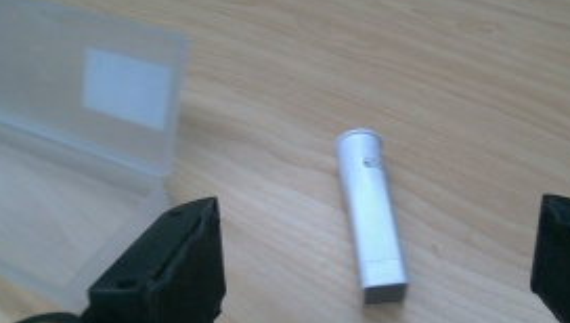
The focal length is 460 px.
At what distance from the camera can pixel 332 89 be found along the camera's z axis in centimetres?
30.5

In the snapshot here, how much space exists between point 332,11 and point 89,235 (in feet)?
0.812

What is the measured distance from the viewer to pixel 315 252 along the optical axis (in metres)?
0.220

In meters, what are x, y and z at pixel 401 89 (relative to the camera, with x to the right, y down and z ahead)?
(0.077, -0.048, 0.297)

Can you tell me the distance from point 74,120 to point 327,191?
0.465 ft

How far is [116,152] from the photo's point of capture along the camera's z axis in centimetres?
25.5

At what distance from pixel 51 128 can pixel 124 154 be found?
0.051m

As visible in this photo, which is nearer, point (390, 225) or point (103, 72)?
point (390, 225)

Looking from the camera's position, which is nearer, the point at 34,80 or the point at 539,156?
the point at 539,156

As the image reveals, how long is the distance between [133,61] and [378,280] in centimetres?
15.5

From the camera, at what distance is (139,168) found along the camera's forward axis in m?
0.254

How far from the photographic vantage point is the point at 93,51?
0.242 metres

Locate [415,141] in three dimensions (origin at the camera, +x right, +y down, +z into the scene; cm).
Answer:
(7.7, -1.2, 26.3)

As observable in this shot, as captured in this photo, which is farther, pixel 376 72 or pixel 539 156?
pixel 376 72

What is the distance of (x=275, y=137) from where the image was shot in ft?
0.916

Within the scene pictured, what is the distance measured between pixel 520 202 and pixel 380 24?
7.41 inches

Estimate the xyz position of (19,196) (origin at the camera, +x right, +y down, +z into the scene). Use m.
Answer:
(-0.146, 0.020, 0.270)

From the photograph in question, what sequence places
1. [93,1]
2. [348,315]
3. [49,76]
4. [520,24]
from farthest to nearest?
[93,1], [520,24], [49,76], [348,315]

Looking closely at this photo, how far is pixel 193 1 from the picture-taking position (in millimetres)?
407

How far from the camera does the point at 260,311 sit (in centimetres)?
20.2

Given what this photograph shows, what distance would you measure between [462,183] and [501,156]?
0.033 meters

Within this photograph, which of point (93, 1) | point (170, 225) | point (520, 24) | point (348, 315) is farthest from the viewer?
point (93, 1)

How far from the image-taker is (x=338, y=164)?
258 millimetres
